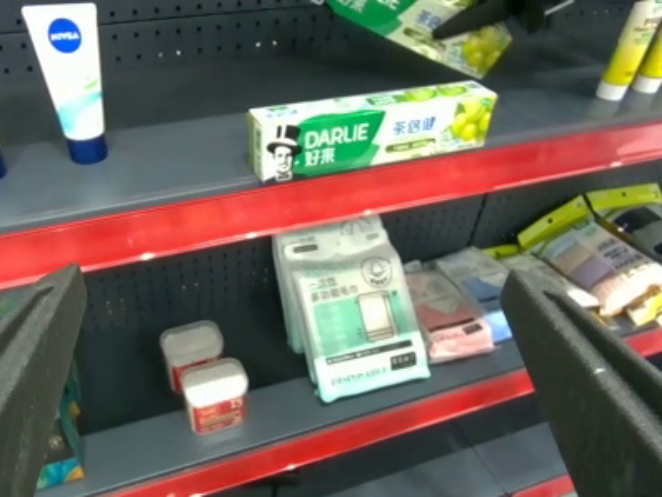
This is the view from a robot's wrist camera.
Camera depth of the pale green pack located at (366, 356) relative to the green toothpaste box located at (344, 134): farther.
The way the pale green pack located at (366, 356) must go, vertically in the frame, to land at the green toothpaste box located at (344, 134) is up.
